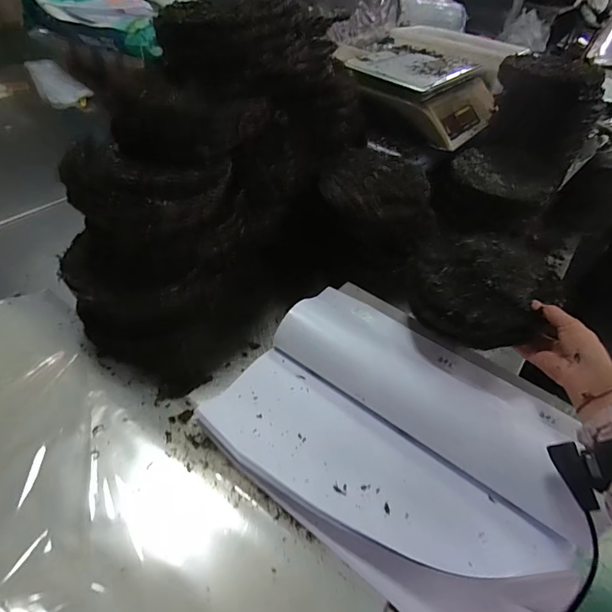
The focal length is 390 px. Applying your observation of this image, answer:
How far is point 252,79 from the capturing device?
21.25 inches

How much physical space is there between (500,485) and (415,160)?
2.197ft

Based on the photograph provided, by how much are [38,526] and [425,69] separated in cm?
114.2

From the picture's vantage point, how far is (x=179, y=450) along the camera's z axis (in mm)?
510

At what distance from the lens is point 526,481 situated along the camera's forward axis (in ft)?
1.67

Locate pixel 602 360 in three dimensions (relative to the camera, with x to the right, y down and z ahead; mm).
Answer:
(351, 64, 463)

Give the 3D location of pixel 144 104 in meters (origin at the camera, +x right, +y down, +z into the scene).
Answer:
(-0.211, -0.263, 0.510)

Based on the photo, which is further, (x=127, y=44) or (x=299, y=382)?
(x=127, y=44)

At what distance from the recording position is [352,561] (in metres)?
0.44

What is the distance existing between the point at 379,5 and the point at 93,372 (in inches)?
79.21

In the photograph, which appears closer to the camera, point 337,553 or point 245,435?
point 337,553

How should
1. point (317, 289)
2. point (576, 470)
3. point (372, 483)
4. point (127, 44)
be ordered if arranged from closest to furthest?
point (576, 470), point (372, 483), point (317, 289), point (127, 44)

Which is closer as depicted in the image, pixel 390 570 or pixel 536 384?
pixel 390 570

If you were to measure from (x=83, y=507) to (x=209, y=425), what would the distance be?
0.533ft

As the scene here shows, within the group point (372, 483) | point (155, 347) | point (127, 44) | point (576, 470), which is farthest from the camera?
point (127, 44)

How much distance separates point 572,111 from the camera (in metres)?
0.83

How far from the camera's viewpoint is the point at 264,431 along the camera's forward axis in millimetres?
529

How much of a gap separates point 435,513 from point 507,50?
4.452 feet

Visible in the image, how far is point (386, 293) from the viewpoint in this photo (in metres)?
0.75

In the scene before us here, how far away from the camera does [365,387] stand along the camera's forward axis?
1.920 feet

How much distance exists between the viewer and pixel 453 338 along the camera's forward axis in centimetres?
57.2

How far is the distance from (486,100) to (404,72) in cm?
28.6

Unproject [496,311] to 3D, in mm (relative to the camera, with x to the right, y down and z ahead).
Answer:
(268, 8, 550)
